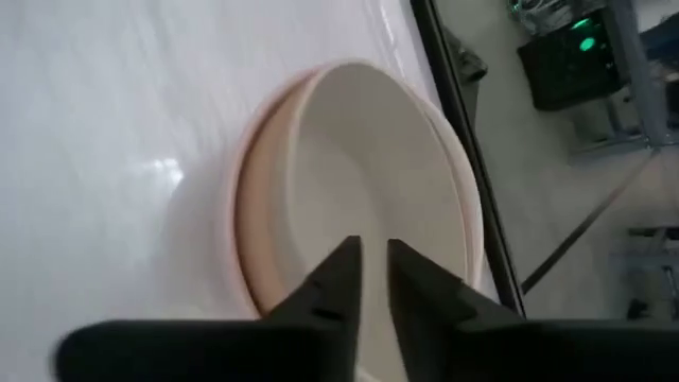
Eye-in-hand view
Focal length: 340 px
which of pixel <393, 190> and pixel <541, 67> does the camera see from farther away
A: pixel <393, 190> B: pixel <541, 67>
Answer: B
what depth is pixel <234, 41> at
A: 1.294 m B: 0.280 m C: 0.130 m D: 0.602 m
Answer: B
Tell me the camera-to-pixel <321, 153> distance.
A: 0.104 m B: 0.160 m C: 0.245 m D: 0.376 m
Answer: C
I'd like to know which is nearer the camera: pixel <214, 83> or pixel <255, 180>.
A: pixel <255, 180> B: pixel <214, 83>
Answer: A
